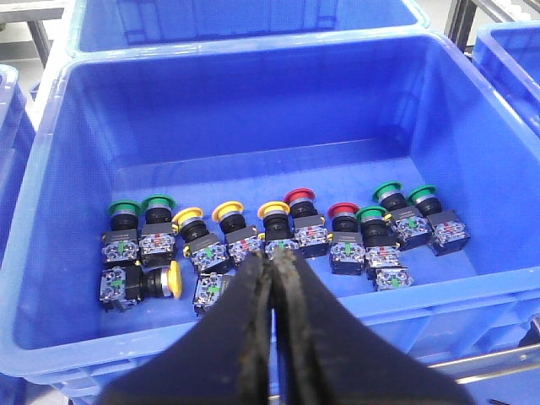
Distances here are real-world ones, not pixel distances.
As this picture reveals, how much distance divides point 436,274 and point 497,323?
0.135 meters

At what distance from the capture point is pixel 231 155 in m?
0.565

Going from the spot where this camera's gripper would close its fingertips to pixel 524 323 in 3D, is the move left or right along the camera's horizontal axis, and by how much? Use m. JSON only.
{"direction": "right", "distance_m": 0.212}

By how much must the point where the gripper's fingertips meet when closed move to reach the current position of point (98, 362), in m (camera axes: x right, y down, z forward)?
(-0.097, 0.067, 0.120)

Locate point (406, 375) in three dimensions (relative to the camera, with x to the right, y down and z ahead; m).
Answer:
(0.018, 0.026, 0.057)

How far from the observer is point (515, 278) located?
273mm

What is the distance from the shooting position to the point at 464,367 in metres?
0.380

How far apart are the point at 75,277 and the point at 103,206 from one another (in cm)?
12.4

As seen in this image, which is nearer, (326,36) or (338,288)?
(338,288)

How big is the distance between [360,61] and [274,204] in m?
0.197

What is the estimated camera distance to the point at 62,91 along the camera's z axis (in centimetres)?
40.1

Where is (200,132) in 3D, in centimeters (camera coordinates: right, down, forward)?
(-8.9, -6.6, 52.6)

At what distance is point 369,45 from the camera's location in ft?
1.567

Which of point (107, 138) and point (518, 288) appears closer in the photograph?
point (518, 288)

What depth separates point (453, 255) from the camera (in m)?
0.470

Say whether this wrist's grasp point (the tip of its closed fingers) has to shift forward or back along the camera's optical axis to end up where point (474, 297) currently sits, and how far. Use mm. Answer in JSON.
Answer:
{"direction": "forward", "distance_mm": 151}

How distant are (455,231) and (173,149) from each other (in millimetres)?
350

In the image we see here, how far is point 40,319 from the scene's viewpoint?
28.4 cm

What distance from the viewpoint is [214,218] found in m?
0.478

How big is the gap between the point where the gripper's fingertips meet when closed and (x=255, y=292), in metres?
0.030

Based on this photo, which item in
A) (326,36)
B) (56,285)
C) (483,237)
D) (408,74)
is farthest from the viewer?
(408,74)

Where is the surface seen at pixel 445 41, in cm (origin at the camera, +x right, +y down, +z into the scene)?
(19.6, -16.1, 47.1)

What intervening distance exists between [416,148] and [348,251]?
20.2 centimetres

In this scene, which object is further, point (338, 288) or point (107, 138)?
point (107, 138)

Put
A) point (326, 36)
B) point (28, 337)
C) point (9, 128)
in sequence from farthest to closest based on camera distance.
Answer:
point (326, 36), point (9, 128), point (28, 337)

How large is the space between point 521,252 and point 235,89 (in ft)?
1.110

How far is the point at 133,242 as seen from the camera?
0.437 meters
